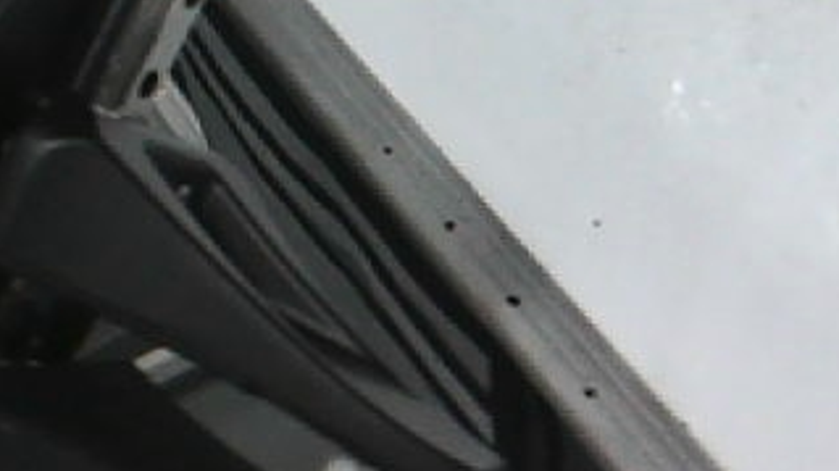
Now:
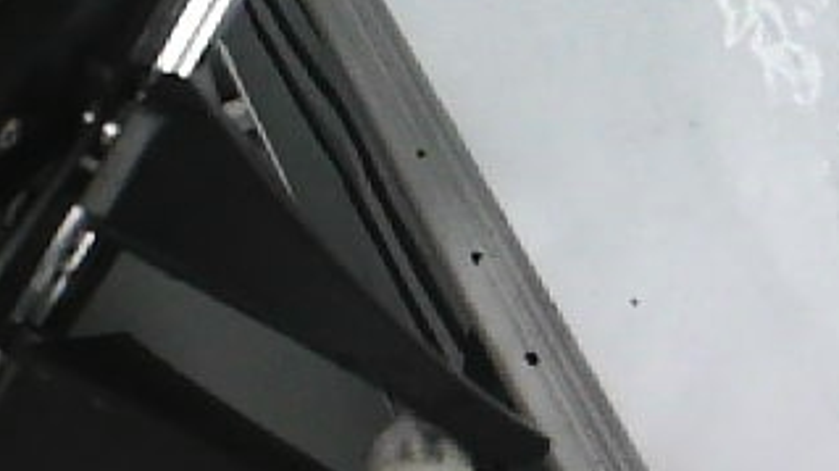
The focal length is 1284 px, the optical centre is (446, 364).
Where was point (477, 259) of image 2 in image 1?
[451, 227]
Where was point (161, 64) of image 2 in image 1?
moved
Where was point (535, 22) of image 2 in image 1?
[470, 10]
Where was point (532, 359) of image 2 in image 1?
[513, 301]
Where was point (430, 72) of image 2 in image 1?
[386, 82]
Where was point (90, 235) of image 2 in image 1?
moved
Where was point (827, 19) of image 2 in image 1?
out of view
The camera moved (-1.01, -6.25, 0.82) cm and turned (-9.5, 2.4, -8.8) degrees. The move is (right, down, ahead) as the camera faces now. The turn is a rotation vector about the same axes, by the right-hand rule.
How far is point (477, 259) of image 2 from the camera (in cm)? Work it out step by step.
Same point in image 1: (451, 227)
Lens distortion: small
Without the rotation = (451, 227) rotated by (9.5, -2.4, 8.8) degrees = (435, 5)
Parallax in y = 5 - 259 = -254 px
Pixels from centre = 5 - 364 = -359 px
Depth = (focal length * move down - pixels from centre * move ahead) / parallax = (1284 * (-6.25) - (-359) * 0.82) / (-254) = (-8025 - (-294.38)) / (-254) = -7730.62 / (-254) = 30.4 cm
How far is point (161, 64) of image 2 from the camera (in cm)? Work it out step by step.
Same point in image 1: it moved, so can't triangulate
Depth ~ 16.8 cm
